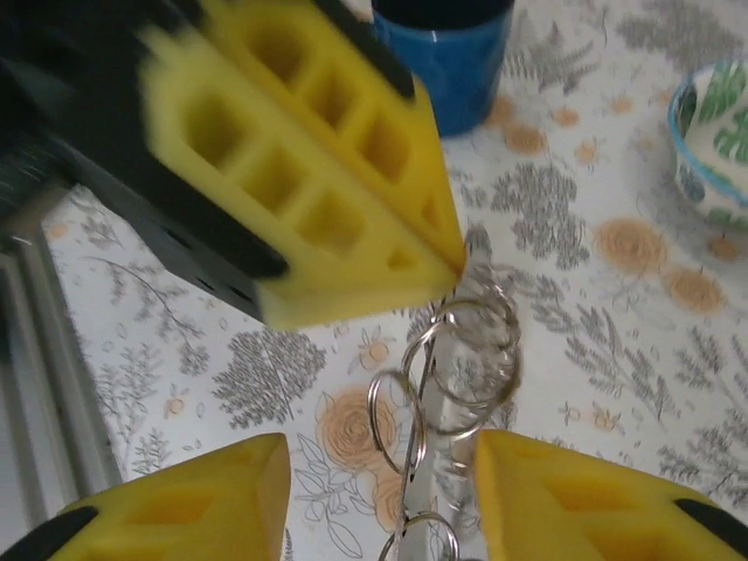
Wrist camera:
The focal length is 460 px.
Which side should the gripper move toward to decrease its distance from the patterned bowl at pixel [707, 111]? -> right
Relative to the patterned bowl at pixel [707, 111], how far left/right, up/down and forward/back is the blue mug at pixel [456, 61], using the camera's directions? Measure in m. A rough figure will do. Count right and up and forward as positive. -> [-0.16, 0.03, -0.01]
